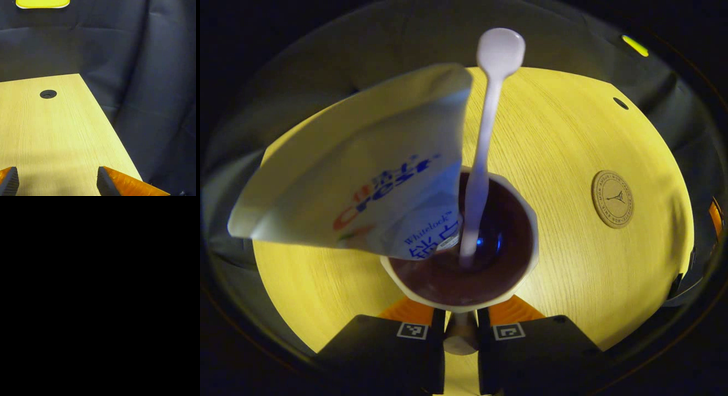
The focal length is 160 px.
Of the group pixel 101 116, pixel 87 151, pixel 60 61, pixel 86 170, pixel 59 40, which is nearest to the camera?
pixel 86 170

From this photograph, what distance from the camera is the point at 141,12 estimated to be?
0.491m

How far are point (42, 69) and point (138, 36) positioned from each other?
15.47 inches

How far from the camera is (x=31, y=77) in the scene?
1.856ft

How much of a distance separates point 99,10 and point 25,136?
495 millimetres

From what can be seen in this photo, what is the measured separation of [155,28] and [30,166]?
1.917 ft

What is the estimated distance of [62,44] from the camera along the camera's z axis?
516mm

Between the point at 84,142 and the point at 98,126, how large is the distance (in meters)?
0.068

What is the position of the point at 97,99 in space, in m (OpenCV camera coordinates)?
(-0.002, 0.005, 0.684)

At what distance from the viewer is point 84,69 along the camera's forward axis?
2.043ft

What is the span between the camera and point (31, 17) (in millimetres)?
406

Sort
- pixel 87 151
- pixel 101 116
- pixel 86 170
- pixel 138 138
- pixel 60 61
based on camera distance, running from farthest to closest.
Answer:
pixel 138 138 > pixel 60 61 > pixel 101 116 > pixel 87 151 > pixel 86 170

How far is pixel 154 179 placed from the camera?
659 mm

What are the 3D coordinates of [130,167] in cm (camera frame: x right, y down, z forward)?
(7.4, 15.3, 28.8)

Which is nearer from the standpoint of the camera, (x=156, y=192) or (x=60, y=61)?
(x=156, y=192)

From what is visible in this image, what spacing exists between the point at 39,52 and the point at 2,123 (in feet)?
1.008

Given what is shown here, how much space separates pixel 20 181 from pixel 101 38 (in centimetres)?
54.7

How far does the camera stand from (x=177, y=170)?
0.560m

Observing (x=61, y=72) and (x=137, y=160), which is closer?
(x=61, y=72)

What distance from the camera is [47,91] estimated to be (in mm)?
502

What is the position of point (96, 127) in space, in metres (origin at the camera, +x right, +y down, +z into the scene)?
(-0.003, 0.081, 0.379)

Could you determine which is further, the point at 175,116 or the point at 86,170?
the point at 175,116

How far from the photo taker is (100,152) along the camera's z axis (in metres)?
0.314
